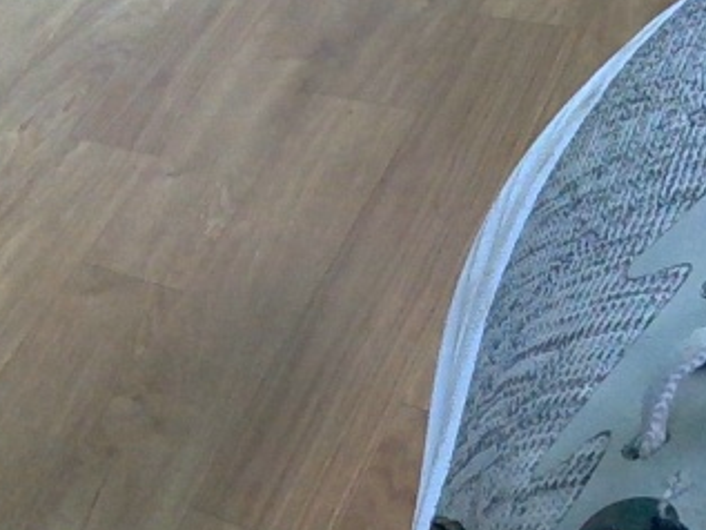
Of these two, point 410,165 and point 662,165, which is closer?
point 662,165

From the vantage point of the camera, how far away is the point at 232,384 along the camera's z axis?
684mm

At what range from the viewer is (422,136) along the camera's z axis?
799 mm

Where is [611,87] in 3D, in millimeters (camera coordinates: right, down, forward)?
(44, -30, 152)

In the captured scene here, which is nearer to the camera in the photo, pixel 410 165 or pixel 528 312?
pixel 528 312

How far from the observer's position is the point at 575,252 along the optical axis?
0.12m

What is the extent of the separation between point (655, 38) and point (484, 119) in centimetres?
65.8

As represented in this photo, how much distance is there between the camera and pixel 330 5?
3.115 feet

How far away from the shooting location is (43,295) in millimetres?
781

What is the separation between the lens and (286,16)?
0.95m

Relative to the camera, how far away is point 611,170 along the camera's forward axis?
126 mm

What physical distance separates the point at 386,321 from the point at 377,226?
9.6cm

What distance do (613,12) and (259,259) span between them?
1.343 ft

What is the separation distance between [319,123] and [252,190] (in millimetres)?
93

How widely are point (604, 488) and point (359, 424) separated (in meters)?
0.56

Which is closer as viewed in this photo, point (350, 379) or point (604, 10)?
point (350, 379)

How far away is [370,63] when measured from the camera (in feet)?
2.87

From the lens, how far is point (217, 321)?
0.72 meters

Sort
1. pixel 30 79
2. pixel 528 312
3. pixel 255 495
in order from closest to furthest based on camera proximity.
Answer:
1. pixel 528 312
2. pixel 255 495
3. pixel 30 79

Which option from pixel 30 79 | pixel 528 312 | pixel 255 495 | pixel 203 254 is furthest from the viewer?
pixel 30 79

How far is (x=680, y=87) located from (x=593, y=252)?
3.2cm

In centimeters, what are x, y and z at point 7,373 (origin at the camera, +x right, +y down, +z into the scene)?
(-28.3, 9.0, 73.7)

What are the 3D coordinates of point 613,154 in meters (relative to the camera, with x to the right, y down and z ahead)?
(0.038, -0.016, 0.129)
